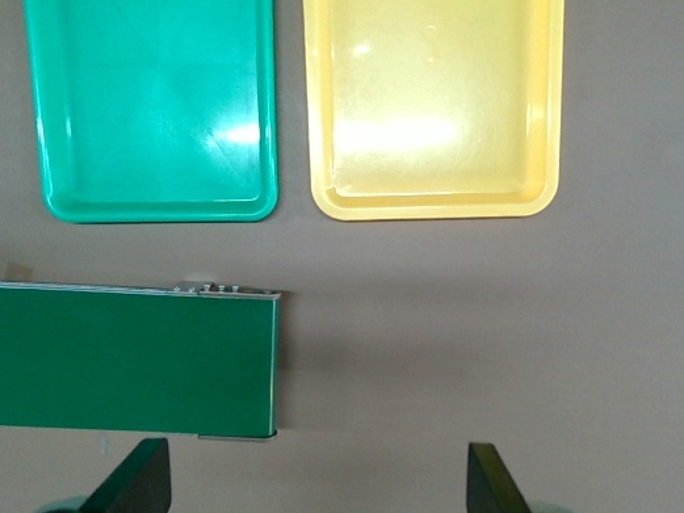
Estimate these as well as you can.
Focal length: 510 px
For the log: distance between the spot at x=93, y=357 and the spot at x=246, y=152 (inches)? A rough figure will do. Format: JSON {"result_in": 11}
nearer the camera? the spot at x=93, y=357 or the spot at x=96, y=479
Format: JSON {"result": "spot at x=93, y=357"}
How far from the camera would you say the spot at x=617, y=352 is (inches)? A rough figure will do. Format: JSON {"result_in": 23}
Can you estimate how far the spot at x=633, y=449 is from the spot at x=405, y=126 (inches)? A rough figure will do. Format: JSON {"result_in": 19}
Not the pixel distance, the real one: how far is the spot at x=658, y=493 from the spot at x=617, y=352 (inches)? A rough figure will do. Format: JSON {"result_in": 8}
